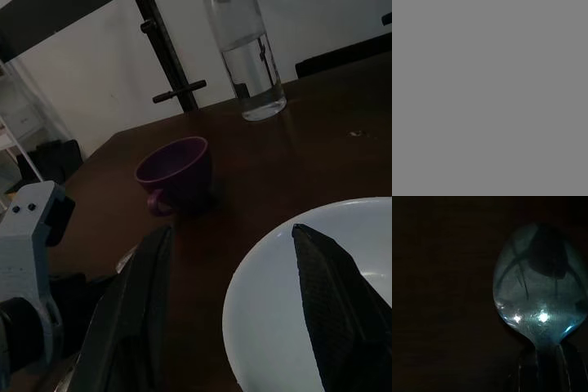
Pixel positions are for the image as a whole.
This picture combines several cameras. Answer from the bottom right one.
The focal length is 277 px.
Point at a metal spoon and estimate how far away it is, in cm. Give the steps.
Pixel: (542, 283)
Endpoints: (505, 246), (576, 327)
Apparent size = √((576 - 505)² + (327 - 246)²) = 108 px
Physical size ≈ 4.0 cm
Distance from the camera = focal length × physical size / apparent size = 277 × 4.0 / 108 = 10.3 cm
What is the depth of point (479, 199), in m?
0.120
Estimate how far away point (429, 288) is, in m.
0.105
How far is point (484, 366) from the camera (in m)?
0.097
